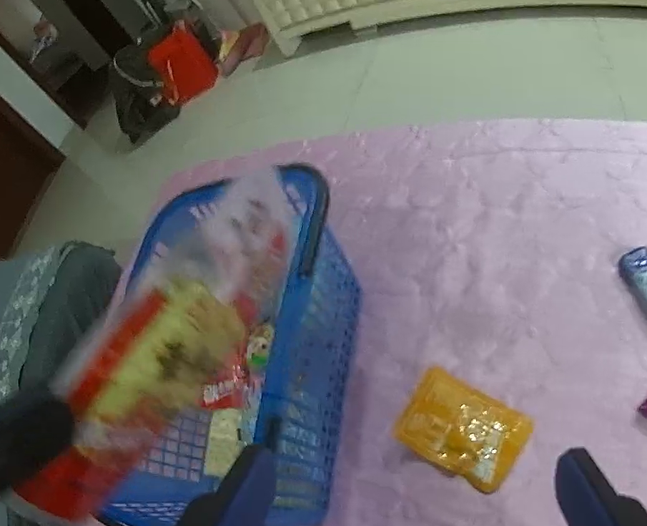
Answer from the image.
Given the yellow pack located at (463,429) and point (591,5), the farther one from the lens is point (591,5).
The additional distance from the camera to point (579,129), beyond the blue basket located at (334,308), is 5.4 centimeters.
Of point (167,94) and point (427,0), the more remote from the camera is point (167,94).
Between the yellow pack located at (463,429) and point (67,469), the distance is 24.0 centimeters.
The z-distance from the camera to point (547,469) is 22.4 centimeters.
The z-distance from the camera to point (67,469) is 9.3 centimeters.
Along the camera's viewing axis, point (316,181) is 27.5 centimeters out.
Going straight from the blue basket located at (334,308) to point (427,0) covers 133.6 centimeters.
